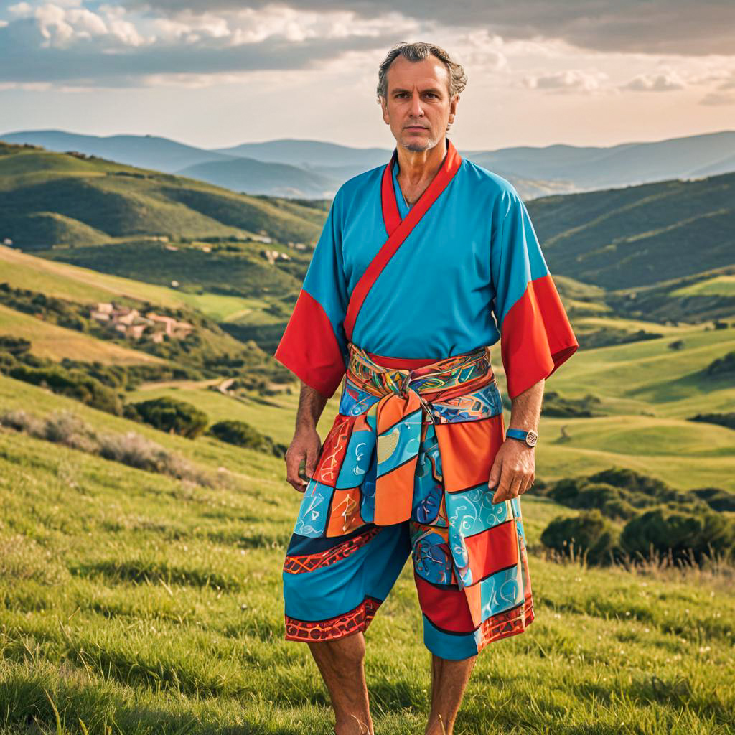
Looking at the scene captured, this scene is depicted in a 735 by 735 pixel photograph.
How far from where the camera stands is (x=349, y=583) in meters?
2.87

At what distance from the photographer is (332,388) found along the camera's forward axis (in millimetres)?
3234

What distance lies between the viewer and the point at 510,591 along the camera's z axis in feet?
9.80

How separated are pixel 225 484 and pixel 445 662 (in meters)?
9.64

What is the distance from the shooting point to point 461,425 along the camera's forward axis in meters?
2.86

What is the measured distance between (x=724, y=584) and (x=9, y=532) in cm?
604

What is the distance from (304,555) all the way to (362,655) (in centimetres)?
42

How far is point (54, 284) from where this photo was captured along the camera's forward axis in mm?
78750

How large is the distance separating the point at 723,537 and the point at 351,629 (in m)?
9.07

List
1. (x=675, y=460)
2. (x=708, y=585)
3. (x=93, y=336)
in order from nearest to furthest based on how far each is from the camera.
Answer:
(x=708, y=585) < (x=675, y=460) < (x=93, y=336)

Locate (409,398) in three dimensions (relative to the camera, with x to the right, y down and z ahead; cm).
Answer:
(14, 10, 285)

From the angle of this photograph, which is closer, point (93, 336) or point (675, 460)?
point (675, 460)

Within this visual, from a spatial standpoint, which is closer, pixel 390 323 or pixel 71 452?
pixel 390 323

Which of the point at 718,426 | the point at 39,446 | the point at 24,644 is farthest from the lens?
the point at 718,426

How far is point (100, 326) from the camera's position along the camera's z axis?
242 feet

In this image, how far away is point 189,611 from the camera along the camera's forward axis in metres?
4.41

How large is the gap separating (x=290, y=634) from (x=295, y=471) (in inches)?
22.8

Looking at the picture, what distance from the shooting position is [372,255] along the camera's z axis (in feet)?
9.46

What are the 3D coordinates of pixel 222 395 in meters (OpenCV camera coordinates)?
(-8.66, 1.65, 49.56)

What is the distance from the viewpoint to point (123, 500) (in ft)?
26.0

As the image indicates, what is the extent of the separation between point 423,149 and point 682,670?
2.85 metres

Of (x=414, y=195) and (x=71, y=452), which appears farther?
(x=71, y=452)

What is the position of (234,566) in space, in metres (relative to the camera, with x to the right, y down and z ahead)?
(-0.88, 1.31, 5.47)
